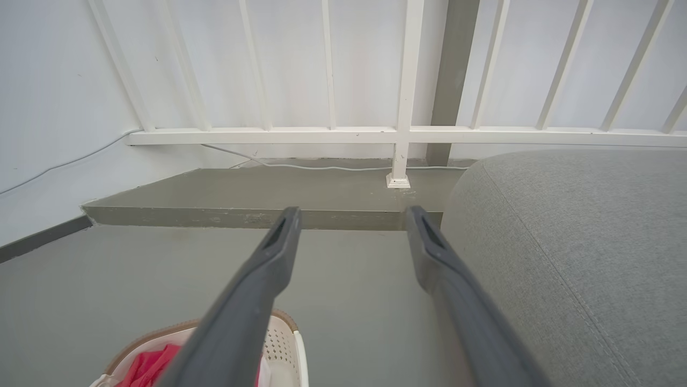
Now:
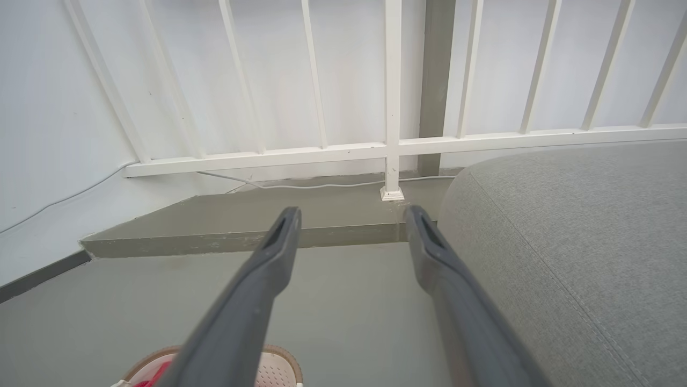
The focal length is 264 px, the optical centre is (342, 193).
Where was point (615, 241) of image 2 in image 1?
[632, 251]
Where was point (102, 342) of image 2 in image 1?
[100, 307]
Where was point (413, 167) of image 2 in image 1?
[422, 156]
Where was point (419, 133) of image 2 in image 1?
[432, 120]
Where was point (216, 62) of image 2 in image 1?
[226, 30]
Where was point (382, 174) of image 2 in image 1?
[389, 160]
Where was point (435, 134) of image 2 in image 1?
[448, 123]
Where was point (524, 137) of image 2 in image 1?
[541, 133]
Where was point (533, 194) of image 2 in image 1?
[549, 195]
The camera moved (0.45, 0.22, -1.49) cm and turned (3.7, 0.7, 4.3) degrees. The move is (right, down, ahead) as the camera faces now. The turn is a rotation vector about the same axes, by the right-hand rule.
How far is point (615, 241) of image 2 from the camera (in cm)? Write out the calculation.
In image 1: (632, 251)
Lens distortion: too large to triangulate
Estimated depth ≈ 26.1 cm
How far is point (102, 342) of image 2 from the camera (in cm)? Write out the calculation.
In image 1: (100, 307)
Lens distortion: too large to triangulate
Estimated depth ≈ 58.9 cm
